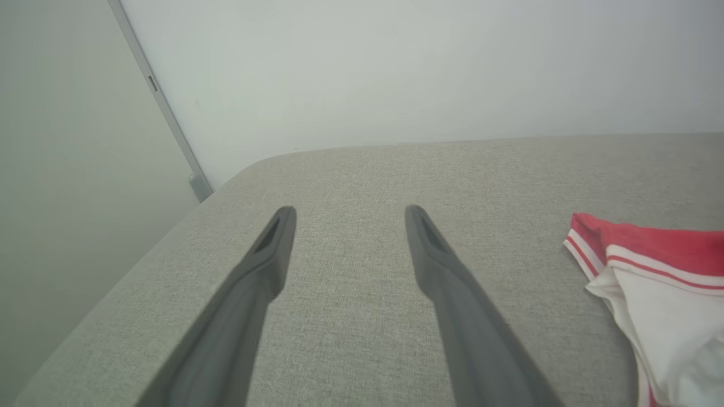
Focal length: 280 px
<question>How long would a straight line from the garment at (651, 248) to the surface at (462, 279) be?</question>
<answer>The distance is about 19.2 cm.</answer>
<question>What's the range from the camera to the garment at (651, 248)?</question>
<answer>The depth is 17.2 cm.</answer>
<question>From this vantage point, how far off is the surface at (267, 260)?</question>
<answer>Maybe 8.1 cm.</answer>
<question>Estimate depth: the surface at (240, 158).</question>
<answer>Its depth is about 78.3 cm.</answer>
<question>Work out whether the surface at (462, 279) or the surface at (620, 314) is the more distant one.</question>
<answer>The surface at (620, 314) is further.</answer>
